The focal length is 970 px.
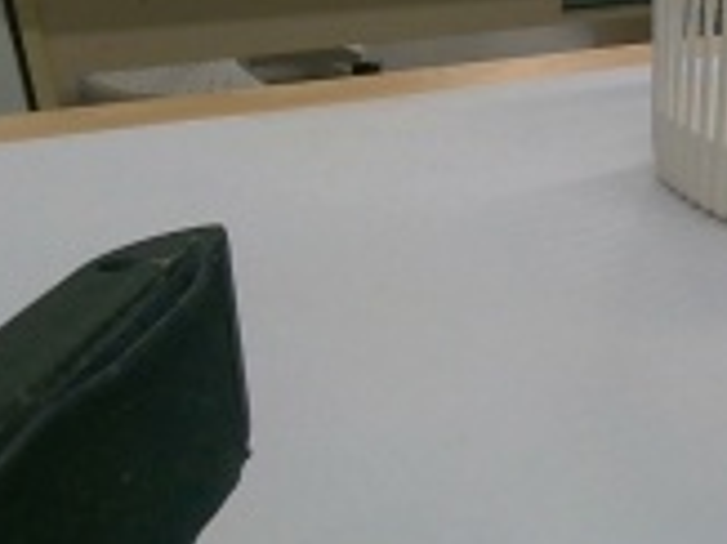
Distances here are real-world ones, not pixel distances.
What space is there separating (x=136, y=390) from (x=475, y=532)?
15.4 cm

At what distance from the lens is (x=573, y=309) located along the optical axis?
29.1 centimetres

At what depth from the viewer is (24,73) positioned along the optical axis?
141.1cm

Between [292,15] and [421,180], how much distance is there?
1.161 meters

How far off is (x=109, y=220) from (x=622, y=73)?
10.12 inches

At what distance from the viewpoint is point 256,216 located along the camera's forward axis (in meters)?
0.363

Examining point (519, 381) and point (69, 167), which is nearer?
point (519, 381)

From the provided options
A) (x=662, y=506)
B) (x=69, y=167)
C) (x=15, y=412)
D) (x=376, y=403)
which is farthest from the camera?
(x=69, y=167)

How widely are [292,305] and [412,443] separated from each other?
0.255 feet

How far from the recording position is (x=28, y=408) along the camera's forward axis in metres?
0.068

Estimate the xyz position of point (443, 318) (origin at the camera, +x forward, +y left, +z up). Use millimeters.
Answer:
(293, -25, -14)

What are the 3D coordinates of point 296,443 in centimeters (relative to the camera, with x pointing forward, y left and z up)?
(25.1, 1.5, -4.2)

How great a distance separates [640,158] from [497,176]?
2.40 inches

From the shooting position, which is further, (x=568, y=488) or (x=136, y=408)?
(x=568, y=488)

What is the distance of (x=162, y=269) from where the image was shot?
0.084 metres

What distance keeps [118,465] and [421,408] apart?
0.187 meters

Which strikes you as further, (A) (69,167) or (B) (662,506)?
(A) (69,167)

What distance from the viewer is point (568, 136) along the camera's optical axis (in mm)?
412

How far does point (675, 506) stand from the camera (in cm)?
21.6

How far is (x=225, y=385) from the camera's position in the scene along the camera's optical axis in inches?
3.54

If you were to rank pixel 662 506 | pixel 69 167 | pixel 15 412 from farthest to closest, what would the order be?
pixel 69 167, pixel 662 506, pixel 15 412

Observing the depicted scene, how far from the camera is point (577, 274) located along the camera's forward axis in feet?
1.013

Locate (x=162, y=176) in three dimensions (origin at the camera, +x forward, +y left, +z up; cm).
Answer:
(40.0, 7.4, 3.8)
